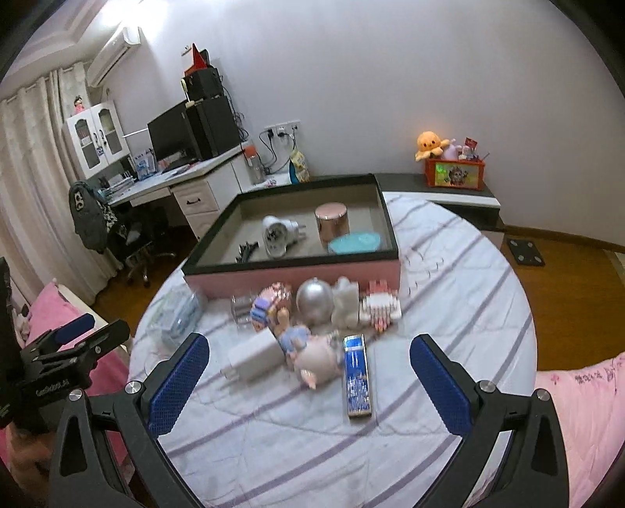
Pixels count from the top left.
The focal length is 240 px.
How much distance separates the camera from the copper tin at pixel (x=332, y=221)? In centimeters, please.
That's 32.5 cm.
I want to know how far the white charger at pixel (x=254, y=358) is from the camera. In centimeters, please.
It's about 20.7 cm away.
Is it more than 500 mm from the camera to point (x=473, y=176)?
Yes.
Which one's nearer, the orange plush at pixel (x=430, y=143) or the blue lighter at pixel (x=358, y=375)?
The blue lighter.
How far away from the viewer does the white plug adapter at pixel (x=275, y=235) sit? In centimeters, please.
The white plug adapter at pixel (x=275, y=235) sits about 35.2 cm away.
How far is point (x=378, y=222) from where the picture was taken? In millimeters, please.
380 mm, roughly.
